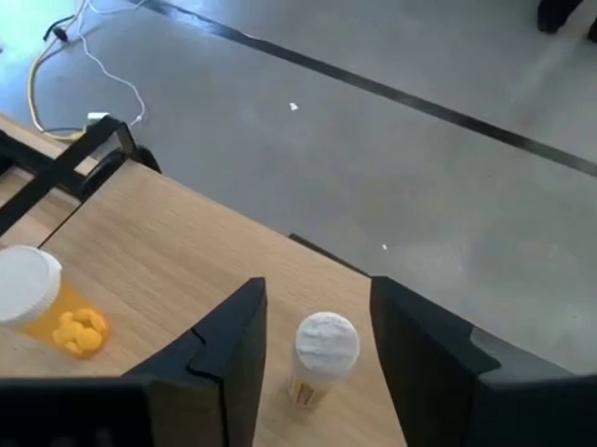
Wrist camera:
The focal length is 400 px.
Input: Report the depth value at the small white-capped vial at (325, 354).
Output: That's 11.0 centimeters.
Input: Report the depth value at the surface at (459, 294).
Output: That's 127.9 centimeters.
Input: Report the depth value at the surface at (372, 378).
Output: That's 17.5 centimeters.
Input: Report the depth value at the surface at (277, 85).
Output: That's 173.7 centimeters.
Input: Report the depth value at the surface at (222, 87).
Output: That's 170.5 centimeters.
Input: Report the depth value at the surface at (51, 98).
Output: That's 160.8 centimeters.
